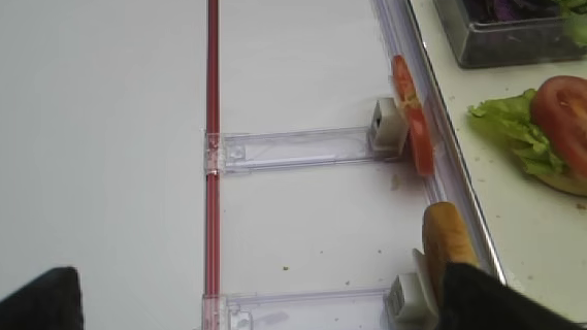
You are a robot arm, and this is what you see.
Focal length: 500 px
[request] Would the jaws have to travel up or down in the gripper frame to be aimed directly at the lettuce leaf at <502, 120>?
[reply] down
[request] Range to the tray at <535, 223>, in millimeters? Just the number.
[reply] 358
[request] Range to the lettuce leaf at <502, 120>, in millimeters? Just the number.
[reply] 384
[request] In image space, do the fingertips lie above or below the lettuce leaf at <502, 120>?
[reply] below
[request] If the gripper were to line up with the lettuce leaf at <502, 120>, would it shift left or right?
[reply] right
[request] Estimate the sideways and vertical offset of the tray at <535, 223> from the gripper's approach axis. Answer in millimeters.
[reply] 196 right, then 87 down
